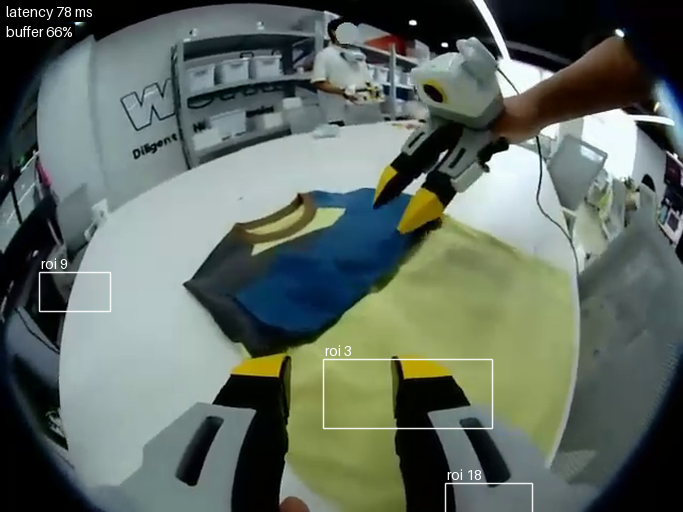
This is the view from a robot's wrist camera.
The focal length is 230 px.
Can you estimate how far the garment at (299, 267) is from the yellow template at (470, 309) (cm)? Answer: 17.6
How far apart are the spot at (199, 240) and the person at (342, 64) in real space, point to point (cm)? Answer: 158.6
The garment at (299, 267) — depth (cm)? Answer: 22.9
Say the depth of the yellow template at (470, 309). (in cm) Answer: 19.0
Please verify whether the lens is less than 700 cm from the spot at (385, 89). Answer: Yep
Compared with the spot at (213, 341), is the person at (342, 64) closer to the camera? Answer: Nope
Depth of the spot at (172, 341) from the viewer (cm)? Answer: 16.4
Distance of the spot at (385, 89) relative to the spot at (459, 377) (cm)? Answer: 398.4
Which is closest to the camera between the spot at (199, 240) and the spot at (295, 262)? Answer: spot at (295, 262)
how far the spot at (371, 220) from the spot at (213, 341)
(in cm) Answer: 23.9
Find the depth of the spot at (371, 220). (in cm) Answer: 30.1
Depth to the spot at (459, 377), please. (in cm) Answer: 14.0
